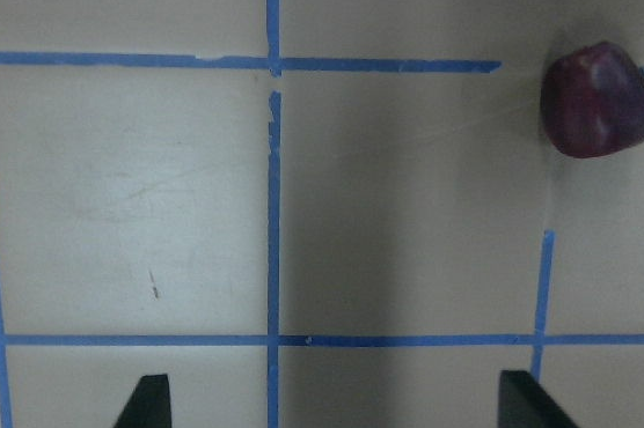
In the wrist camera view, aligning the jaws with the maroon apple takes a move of 20.6 centimeters right and 10.0 centimeters up.
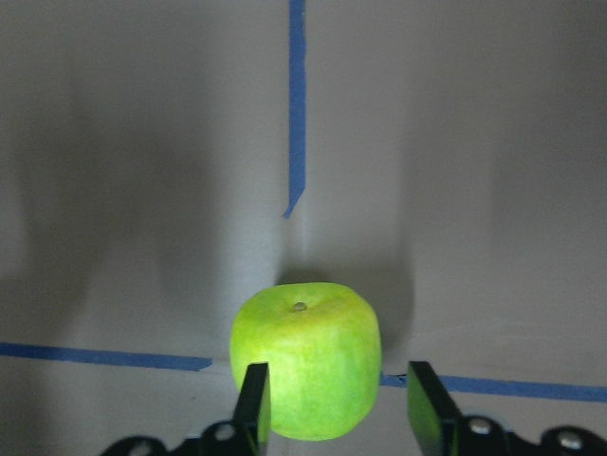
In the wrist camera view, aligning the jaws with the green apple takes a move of 0.7 centimeters left and 0.2 centimeters up.
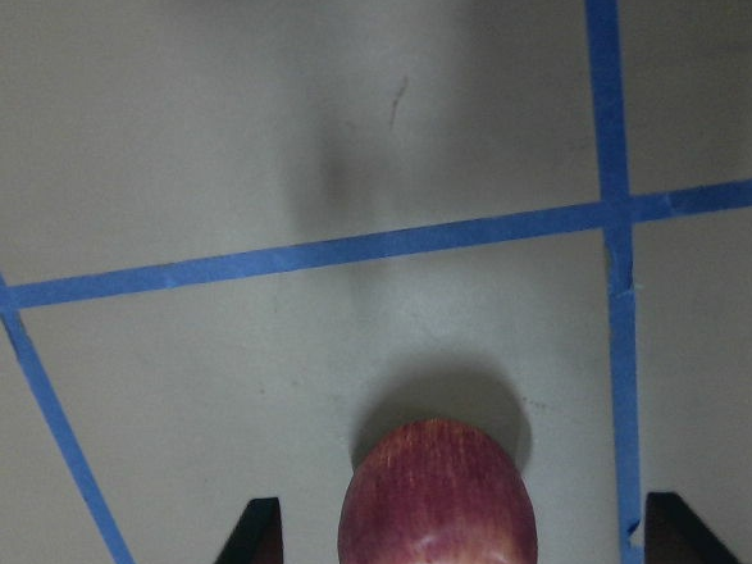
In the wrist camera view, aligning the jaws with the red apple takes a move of 0.6 centimeters left and 1.1 centimeters down.
